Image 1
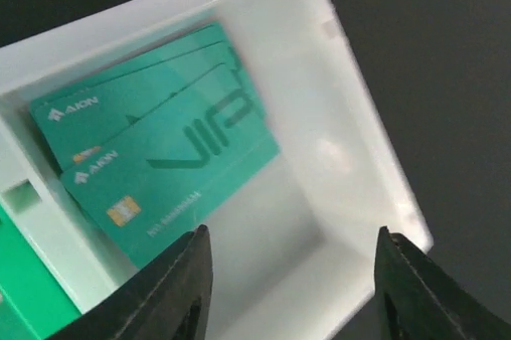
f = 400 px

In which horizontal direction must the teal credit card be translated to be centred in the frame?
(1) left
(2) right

2

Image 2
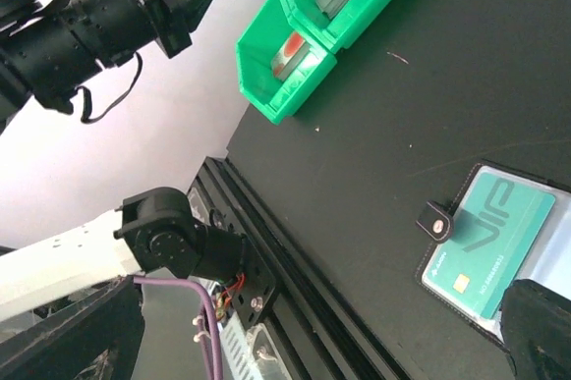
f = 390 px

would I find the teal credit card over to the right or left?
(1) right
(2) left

1

